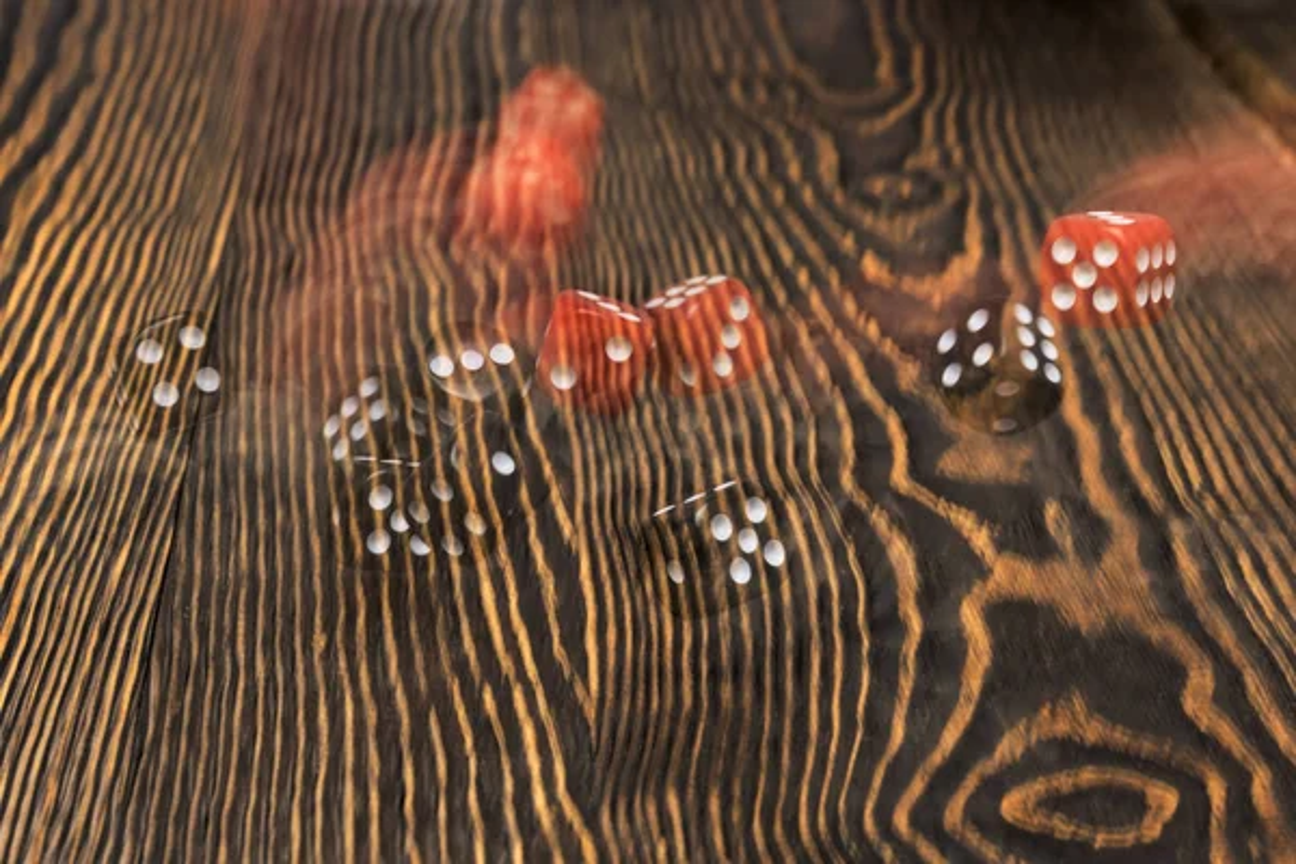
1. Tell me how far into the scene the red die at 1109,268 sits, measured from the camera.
~316 mm
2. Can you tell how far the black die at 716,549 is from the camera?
~288 mm
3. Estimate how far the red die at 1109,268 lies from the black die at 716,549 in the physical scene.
~74 mm
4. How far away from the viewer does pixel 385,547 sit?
~290 mm
